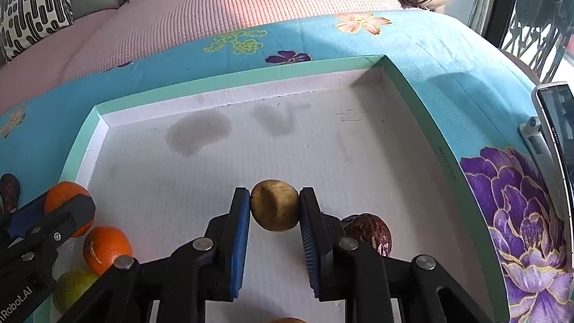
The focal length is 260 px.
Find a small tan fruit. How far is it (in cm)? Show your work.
Position in the image: (273, 197)
Opposite edges: (274, 179), (274, 231)
Apparent size = 231 - 179 = 52 px
Real size ≈ 2.4 cm
Distance = focal length * real size / apparent size = 260 * 2.4 / 52 = 12.0 cm
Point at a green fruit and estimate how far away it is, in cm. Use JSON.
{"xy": [74, 283], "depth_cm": 10.1}
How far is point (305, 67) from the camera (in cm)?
21.7
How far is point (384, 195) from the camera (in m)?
0.157
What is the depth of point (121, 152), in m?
0.214
